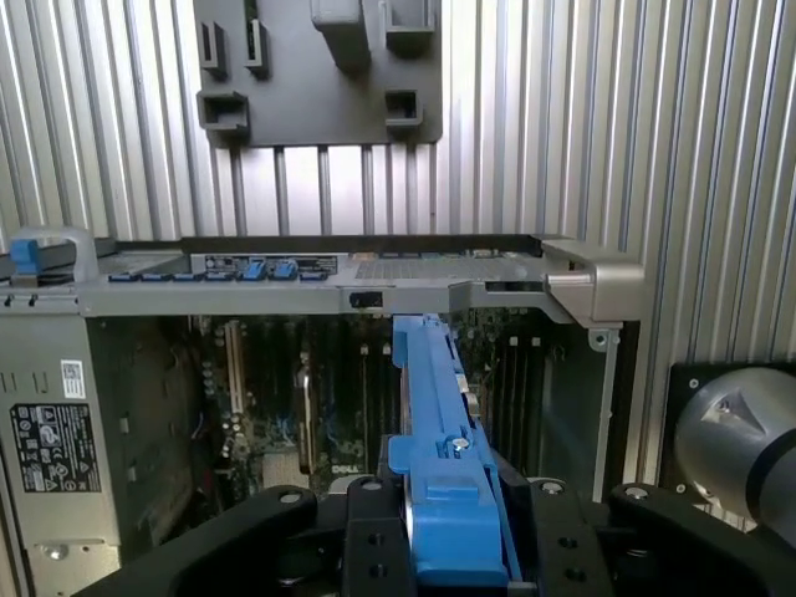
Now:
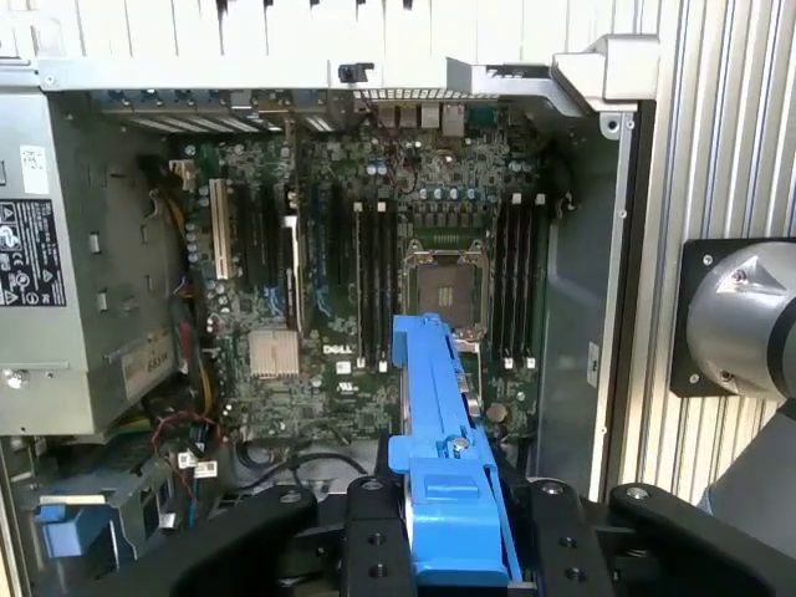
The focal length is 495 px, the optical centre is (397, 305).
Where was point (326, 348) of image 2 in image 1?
[335, 468]
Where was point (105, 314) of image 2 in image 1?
[134, 484]
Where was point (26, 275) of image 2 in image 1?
[65, 466]
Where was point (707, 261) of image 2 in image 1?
[693, 385]
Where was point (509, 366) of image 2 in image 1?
hidden
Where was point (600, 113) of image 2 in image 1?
[588, 329]
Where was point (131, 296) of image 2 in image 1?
[155, 453]
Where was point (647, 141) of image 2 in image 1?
[633, 346]
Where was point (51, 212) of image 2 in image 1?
[88, 413]
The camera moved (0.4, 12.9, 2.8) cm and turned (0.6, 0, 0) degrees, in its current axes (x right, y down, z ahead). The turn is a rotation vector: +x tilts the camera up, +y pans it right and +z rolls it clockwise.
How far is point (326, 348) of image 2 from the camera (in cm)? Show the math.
In image 1: (335, 468)
Lens distortion: small
Corrected for the turn = (335, 468) rotated by (-0.6, 0, 0) degrees = (335, 474)
Disparity in y = 474 − 348 = 126 px
Pixels from centre = 474 − 305 = 169 px
Depth = (focal length × move down − pixels from centre × move ahead) ÷ disparity = (495 × 12.9 − 169 × 2.8) ÷ 126 = (6385.5 − 473.2) ÷ 126 = 5912.3 ÷ 126 = 46.9 cm
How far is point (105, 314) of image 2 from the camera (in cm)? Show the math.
In image 1: (134, 484)
Lens distortion: small
Corrected for the turn = (134, 484) rotated by (-0.6, 0, 0) degrees = (133, 490)
Disparity in y = 490 − 314 = 176 px
Pixels from centre = 490 − 305 = 185 px
Depth = (focal length × move down − pixels from centre × move ahead) ÷ disparity = (495 × 12.9 − 185 × 2.8) ÷ 176 = (6385.5 − 518) ÷ 176 = 5867.5 ÷ 176 = 33.3 cm
